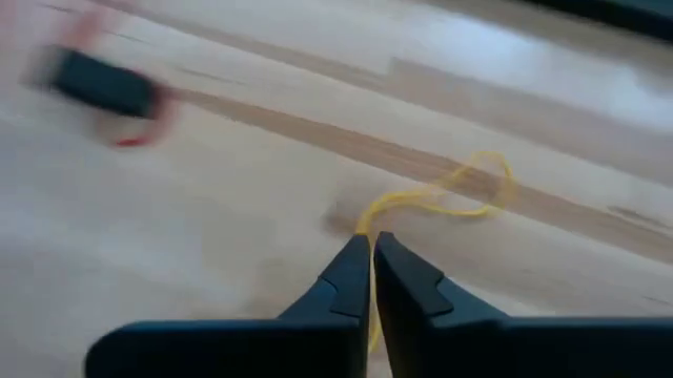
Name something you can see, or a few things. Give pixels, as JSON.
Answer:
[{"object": "thin tan-yellow rubber band", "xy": [442, 200]}]

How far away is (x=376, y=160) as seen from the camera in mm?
183

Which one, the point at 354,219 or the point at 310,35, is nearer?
the point at 354,219

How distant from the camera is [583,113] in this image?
7.75 inches

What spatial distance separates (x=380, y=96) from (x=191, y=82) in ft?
0.352

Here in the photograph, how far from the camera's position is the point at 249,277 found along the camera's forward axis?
0.163 meters

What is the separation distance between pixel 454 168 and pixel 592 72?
0.366 feet

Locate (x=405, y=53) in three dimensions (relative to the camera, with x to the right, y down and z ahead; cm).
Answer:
(3.7, -8.2, 20.4)

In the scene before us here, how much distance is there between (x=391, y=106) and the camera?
0.193 metres

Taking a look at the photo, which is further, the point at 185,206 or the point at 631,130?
the point at 631,130

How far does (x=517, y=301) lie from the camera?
0.541 feet

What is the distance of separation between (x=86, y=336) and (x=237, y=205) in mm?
88

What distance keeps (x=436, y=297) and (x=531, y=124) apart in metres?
0.167

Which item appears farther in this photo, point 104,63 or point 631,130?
point 631,130

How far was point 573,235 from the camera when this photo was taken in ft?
0.576

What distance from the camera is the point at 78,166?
17.5 cm

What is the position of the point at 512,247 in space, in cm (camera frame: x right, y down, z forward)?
(8.6, 3.0, 17.2)

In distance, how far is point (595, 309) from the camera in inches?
6.50
